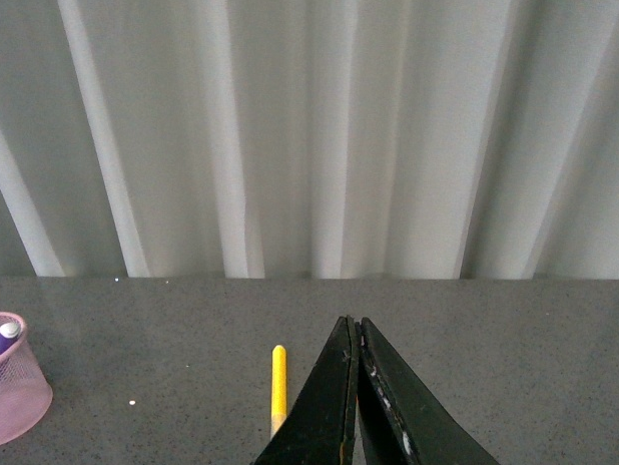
Calculate the distance from the point at (318,34) to the point at (78,77).
(1) 89.3 centimetres
(2) 28.9 centimetres
(3) 50.8 centimetres
(4) 16.4 centimetres
-> (2)
Estimate how far from the lens the point at (293,271) is.
(1) 33.4 centimetres
(2) 144.3 centimetres
(3) 69.4 centimetres
-> (3)
What is the Euclidean distance between the point at (294,212) and the point at (293,271)?
(1) 7.7 centimetres
(2) 5.4 centimetres
(3) 11.0 centimetres
(4) 15.8 centimetres
-> (3)
How far off is the point at (78,77) from whoever took this picture?
(1) 320.2 centimetres
(2) 89.3 centimetres
(3) 169.1 centimetres
(4) 47.1 centimetres
-> (4)
How far from the camera would you say the point at (201,93) is?
(1) 28.8 centimetres
(2) 51.9 centimetres
-> (2)
